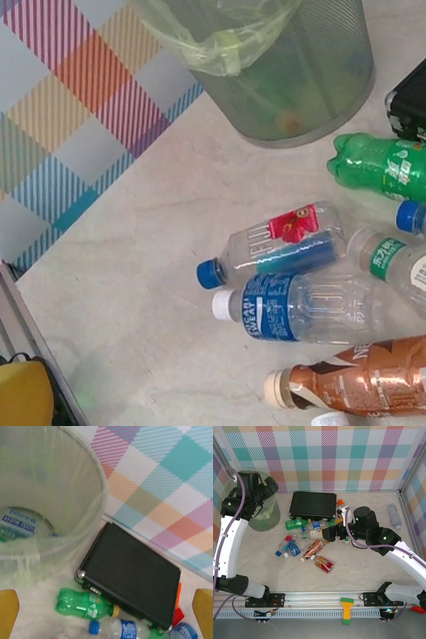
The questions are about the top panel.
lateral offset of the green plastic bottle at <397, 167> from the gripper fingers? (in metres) 0.123 metres to the right.
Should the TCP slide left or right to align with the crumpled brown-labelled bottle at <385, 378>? Right.
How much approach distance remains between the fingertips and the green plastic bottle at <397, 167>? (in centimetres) Approximately 33.9 centimetres.
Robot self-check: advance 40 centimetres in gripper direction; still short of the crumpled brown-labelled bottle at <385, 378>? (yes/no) No.
